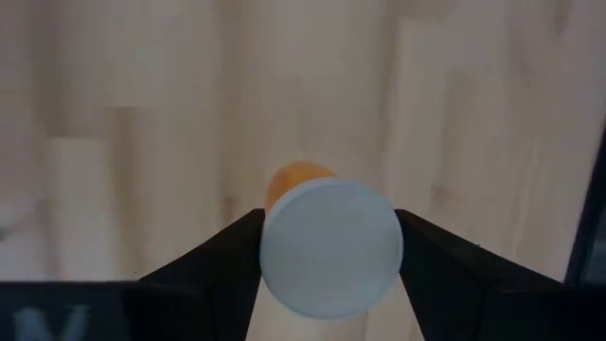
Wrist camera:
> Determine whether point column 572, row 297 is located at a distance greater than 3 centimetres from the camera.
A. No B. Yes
B.
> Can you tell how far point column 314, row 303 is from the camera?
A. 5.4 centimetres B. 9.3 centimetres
B.
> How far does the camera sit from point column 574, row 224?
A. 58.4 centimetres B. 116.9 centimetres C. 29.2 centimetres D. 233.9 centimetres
C.
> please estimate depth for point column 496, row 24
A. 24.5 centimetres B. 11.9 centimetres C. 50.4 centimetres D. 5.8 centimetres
A.
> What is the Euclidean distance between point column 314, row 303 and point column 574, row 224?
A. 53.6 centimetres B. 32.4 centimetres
B.
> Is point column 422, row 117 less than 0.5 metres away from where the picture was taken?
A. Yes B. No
A.
